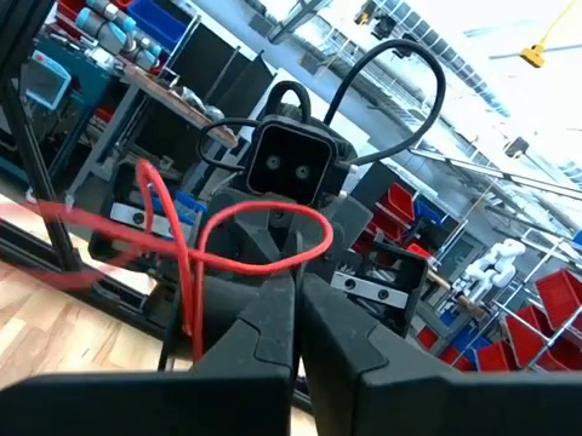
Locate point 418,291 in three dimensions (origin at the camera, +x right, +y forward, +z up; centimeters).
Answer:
(7.3, 23.1, -4.2)

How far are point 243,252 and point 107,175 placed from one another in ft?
8.15

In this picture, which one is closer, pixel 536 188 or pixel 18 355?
pixel 18 355

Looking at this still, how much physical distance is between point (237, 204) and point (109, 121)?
7.995ft

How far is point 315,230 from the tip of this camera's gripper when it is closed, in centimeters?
9.5

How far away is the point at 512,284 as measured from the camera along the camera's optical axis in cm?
310.9

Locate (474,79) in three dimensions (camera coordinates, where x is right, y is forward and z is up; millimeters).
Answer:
(1957, 4359, 1490)

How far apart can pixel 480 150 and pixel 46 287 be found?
5.17 meters

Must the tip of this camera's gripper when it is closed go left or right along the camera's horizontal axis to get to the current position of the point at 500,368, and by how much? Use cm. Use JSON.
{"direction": "right", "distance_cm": 141.9}

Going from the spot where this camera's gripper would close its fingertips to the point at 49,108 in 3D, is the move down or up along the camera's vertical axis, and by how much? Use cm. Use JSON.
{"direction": "up", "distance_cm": 58.9}

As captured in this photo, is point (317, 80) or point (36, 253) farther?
point (317, 80)

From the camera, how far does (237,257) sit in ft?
0.62

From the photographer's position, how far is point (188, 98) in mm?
2297

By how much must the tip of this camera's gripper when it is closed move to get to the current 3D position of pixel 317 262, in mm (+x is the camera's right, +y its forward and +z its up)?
(12, 94, -4)

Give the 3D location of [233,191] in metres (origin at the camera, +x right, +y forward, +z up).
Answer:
(-0.030, 0.202, 0.014)

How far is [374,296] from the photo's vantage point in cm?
22.7

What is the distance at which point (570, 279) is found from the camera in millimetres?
2762

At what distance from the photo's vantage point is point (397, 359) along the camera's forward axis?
0.206ft

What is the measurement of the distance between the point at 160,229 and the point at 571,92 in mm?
4781

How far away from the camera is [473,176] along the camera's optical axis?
498.5cm

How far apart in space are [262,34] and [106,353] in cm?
485.3

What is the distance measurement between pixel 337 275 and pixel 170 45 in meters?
3.68

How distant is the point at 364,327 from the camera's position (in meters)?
0.07

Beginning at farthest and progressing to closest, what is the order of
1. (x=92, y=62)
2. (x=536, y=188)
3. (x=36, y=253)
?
(x=536, y=188)
(x=92, y=62)
(x=36, y=253)

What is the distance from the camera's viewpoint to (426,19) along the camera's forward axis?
4.07 metres

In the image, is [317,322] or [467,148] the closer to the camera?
[317,322]

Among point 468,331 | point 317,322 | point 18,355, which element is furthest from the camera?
point 468,331
